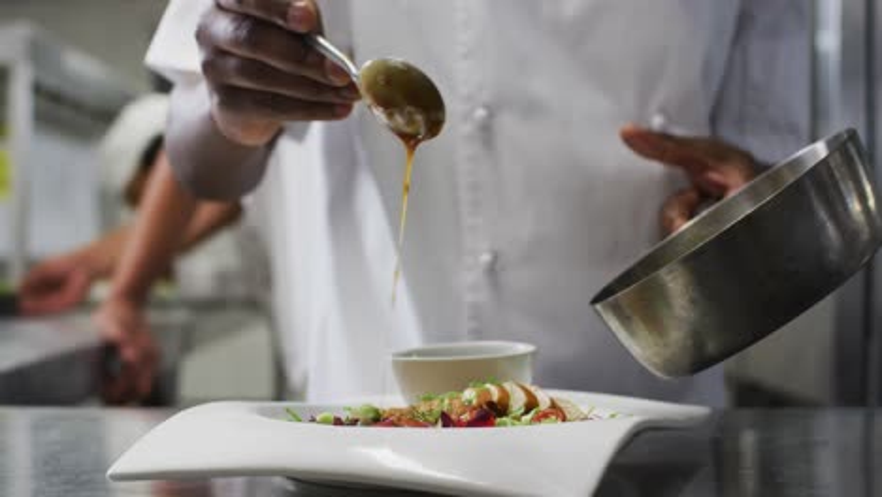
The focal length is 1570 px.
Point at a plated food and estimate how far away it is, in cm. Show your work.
Position in the image: (464, 409)
Edges: (291, 416), (611, 416)
Size in pixels = 611 − 291 = 320 px
Actual size ≈ 17.1 cm
Distance = focal length × actual size / size in pixels = 1570 × 17.1 / 320 = 83.9 cm
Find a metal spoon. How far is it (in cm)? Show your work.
Position in the image: (394, 93)
Edges: (310, 34), (441, 127)
Size in pixels = √((441 − 310)² + (127 − 34)²) = 161 px
Actual size ≈ 9.4 cm
Distance = focal length × actual size / size in pixels = 1570 × 9.4 / 161 = 91.7 cm
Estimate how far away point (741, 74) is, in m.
1.120
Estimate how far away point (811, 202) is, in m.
0.830
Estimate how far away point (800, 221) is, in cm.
82.8
